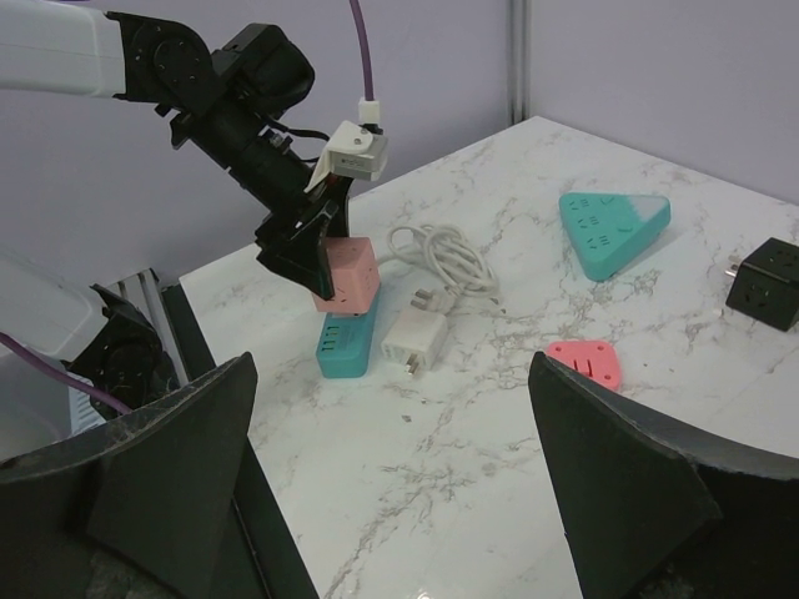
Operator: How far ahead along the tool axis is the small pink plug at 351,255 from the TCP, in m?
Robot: about 0.282 metres
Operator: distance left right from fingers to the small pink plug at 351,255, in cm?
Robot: 4.3 centimetres left
